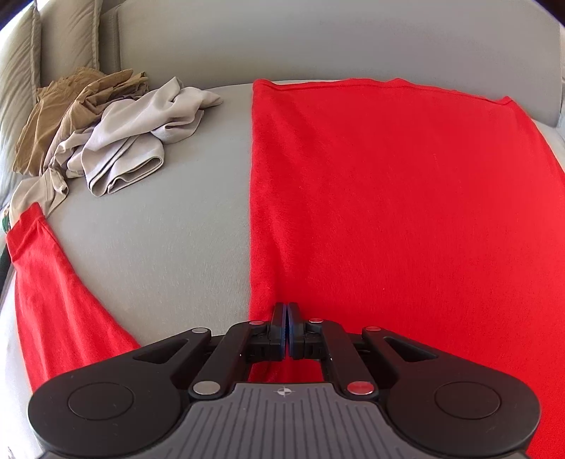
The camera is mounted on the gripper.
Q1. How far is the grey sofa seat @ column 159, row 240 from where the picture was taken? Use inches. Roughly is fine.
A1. I'd estimate 8 inches.

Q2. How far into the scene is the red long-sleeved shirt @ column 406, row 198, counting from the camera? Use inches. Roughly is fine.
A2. That's 7 inches.

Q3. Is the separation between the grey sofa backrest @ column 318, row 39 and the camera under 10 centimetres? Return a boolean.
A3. false

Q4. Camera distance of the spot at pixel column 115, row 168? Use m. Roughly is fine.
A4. Somewhere near 0.24 metres.

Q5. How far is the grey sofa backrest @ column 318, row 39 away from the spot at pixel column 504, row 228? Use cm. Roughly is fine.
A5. I get 35 centimetres.

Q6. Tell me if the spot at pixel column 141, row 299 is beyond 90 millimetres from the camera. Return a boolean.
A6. true

